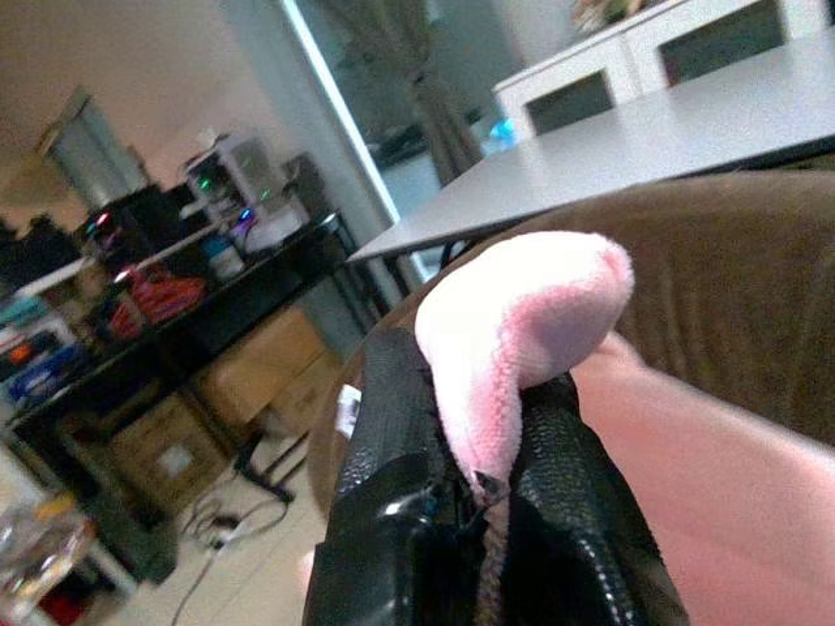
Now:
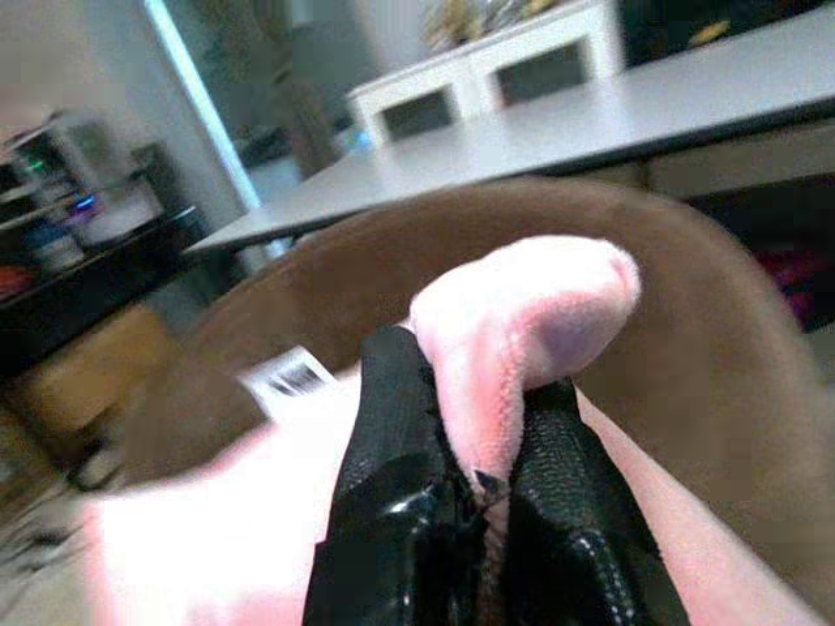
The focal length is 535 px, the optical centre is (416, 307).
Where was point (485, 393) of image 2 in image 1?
moved
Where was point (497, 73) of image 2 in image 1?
[660, 50]
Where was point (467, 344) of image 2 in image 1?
moved
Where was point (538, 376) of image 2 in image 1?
on the gripper
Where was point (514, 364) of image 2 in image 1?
moved
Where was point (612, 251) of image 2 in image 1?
on the gripper
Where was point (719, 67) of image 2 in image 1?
out of view
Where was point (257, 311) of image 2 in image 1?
hidden
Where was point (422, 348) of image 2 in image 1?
on the gripper
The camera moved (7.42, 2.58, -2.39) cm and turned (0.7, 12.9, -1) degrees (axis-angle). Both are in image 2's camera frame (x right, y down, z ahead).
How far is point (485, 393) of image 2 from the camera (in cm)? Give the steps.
In image 1: it moved, so can't triangulate
Depth by eye: about 6.1 cm
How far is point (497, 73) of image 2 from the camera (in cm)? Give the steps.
In image 1: (660, 50)
Lens distortion: small
Without the rotation = (660, 50) rotated by (-0.7, -12.9, 1) degrees = (529, 79)
Shift in x = 529 - 497 = 32 px
Pixels from centre = 529 - 416 = 113 px
Depth = (focal length * move right - pixels from centre * move ahead) / shift = (535 * 7.42 - 113 * (-2.39)) / 32 = (3969.7 - (-270.07)) / 32 = 4239.77 / 32 = 132.5 cm
